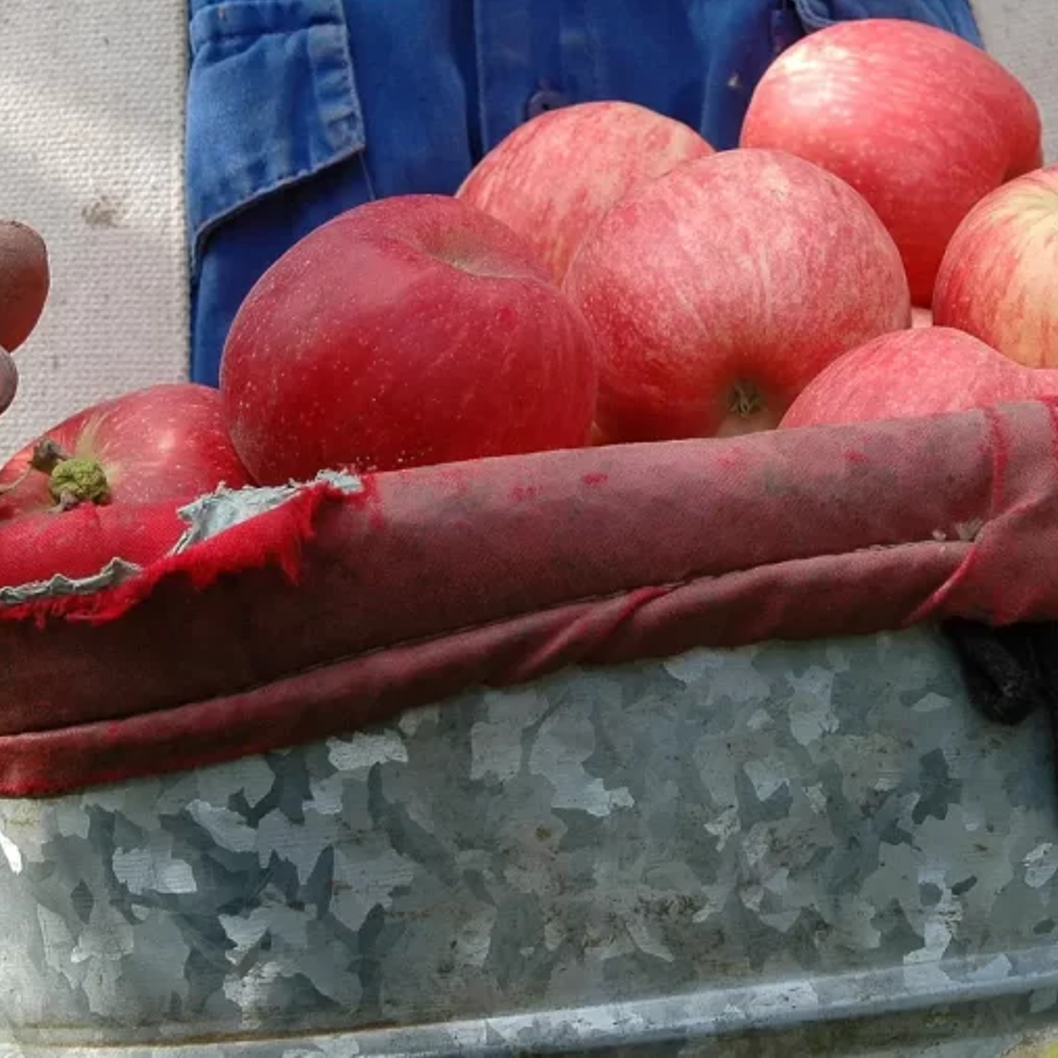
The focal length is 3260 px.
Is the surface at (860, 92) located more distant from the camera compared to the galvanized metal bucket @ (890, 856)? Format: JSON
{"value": true}

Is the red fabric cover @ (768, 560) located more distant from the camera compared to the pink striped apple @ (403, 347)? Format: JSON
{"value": false}

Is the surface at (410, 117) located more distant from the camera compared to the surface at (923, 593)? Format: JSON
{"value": true}

